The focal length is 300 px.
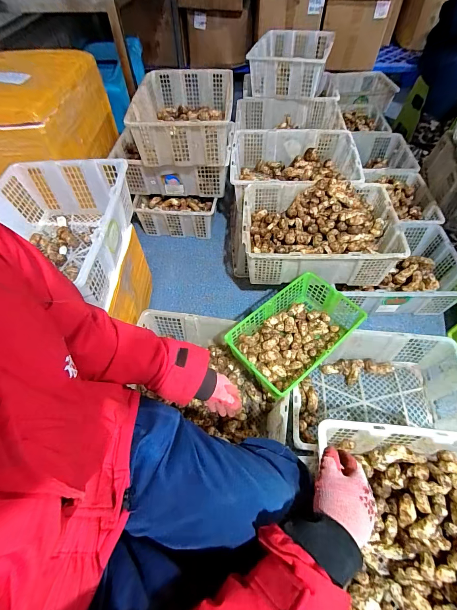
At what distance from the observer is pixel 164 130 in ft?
3.242

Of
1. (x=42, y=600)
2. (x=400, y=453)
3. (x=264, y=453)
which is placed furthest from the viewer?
(x=400, y=453)

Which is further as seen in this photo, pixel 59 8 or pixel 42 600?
pixel 59 8

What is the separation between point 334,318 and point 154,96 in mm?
1152

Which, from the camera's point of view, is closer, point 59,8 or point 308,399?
point 308,399

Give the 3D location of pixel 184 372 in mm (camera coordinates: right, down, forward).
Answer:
(-73, 112, 495)

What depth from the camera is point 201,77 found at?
48.50 inches

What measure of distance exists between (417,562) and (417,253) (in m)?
1.004

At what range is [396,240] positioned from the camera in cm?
87.5

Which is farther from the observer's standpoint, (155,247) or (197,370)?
(155,247)

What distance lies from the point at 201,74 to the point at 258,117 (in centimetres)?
36.4

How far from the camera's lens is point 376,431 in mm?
575

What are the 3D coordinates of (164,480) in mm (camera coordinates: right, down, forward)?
(-84, 231, 389)

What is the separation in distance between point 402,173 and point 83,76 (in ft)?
4.338

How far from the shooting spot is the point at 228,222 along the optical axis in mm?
1452

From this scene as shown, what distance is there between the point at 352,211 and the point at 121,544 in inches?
37.53

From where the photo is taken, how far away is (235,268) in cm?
121.2

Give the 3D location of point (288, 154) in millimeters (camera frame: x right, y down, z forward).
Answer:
(255, -641, 1264)

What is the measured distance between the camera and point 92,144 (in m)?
1.106

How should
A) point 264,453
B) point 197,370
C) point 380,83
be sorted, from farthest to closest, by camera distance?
point 380,83, point 197,370, point 264,453

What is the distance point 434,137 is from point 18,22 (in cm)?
209.5

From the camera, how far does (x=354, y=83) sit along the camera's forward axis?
2.073m

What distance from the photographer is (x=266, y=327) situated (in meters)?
0.825
